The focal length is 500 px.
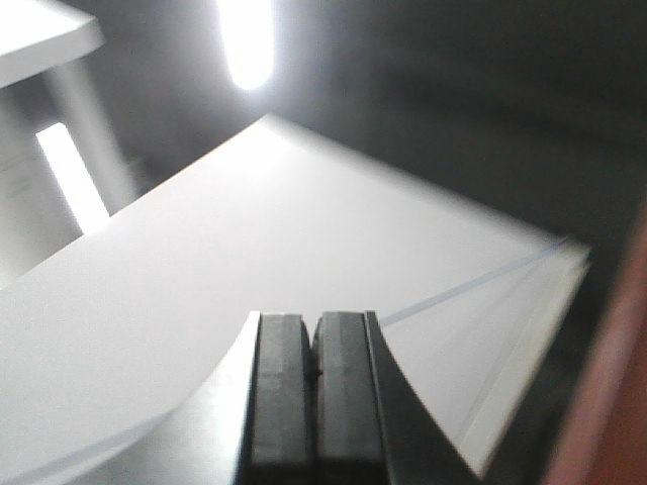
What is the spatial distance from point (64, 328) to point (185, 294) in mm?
189

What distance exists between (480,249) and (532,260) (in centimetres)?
8.6

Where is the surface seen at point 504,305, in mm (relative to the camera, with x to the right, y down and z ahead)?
(307, 135, 800)

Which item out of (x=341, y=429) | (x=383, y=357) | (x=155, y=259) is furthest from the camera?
(x=155, y=259)

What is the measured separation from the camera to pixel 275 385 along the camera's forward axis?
91 mm

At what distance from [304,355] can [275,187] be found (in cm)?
94.1

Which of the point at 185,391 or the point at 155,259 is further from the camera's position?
the point at 155,259

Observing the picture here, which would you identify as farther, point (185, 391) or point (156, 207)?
point (156, 207)

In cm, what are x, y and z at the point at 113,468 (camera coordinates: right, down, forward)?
(-2.7, 3.3, 6.8)

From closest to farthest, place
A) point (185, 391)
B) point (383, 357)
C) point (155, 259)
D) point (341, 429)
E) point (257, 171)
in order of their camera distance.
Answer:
1. point (341, 429)
2. point (383, 357)
3. point (185, 391)
4. point (155, 259)
5. point (257, 171)

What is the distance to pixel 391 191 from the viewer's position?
1.027 metres

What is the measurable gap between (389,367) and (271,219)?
874 millimetres

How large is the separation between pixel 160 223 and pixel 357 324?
90.2 centimetres

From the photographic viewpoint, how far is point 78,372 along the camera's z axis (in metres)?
0.741

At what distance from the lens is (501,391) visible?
2.268ft

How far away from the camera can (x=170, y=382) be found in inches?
28.74

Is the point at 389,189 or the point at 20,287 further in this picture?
the point at 389,189

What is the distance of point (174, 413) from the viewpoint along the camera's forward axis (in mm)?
83

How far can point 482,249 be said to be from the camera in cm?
89.6

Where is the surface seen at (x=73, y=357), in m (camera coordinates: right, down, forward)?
(-0.357, 0.205, 0.758)

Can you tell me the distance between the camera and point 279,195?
1019 millimetres

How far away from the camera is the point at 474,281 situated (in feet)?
2.743

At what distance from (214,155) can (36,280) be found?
431 millimetres
